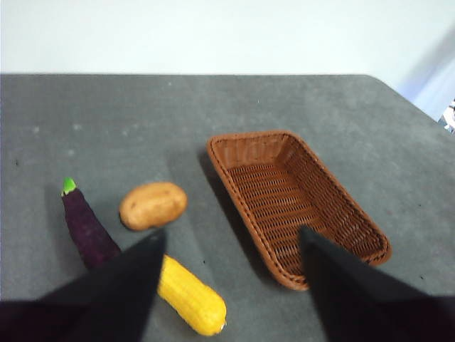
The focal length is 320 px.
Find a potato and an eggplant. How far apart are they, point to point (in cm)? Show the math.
Potato: at (152, 204), depth ≈ 43.4 cm
Eggplant: at (97, 247), depth ≈ 38.3 cm
Difference across the image ≈ 6.9 cm
Depth difference = 43.4 − 38.3 = 5.1 cm
Total distance = √(difference across the image² + depth difference²) = √(6.9² + 5.1²) = 8.6 cm
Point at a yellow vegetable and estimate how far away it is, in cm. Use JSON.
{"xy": [200, 306], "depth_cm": 35.5}
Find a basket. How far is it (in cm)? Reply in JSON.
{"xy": [281, 189], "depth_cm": 57.9}
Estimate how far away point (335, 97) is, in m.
0.92
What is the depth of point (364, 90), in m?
1.01
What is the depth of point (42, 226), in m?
0.43
